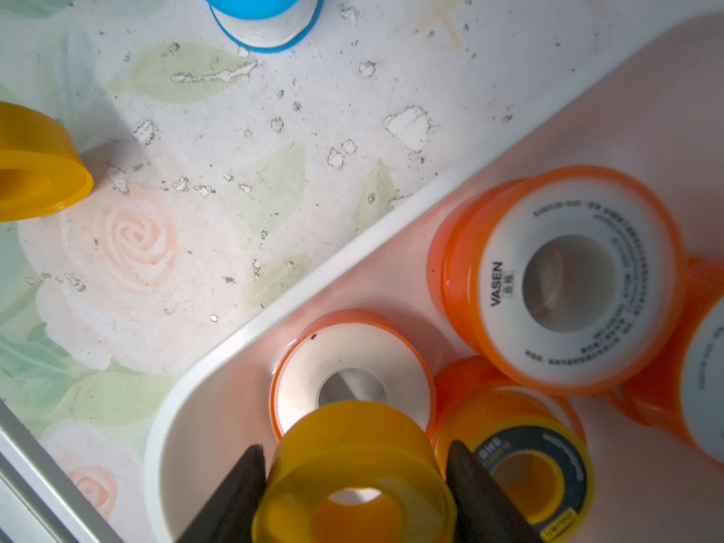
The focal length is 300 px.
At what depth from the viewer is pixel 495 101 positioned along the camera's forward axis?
0.152 meters

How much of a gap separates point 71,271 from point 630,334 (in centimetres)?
24.2

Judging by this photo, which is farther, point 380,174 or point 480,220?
point 380,174

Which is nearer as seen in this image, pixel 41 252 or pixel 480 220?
pixel 480 220

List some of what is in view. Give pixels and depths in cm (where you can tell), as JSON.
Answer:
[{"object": "sealing tape", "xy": [568, 281]}, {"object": "held spool", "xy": [352, 470], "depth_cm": 7.3}]

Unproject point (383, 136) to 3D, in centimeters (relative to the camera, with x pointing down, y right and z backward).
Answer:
(-6.1, 1.0, -15.1)

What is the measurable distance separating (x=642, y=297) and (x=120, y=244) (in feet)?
0.721

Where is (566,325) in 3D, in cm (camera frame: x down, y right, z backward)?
(1.8, 7.1, -10.9)

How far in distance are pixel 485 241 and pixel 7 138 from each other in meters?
0.169

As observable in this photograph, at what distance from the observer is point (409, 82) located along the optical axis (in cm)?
15.0

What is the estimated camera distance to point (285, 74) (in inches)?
5.79

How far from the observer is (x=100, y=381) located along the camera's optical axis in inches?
6.05

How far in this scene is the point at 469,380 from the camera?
137mm

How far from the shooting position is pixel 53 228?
0.483 feet

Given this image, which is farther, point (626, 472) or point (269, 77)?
point (626, 472)

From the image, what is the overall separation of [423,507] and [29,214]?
0.203m

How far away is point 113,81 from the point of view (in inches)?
5.67

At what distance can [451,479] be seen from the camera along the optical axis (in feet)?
0.284
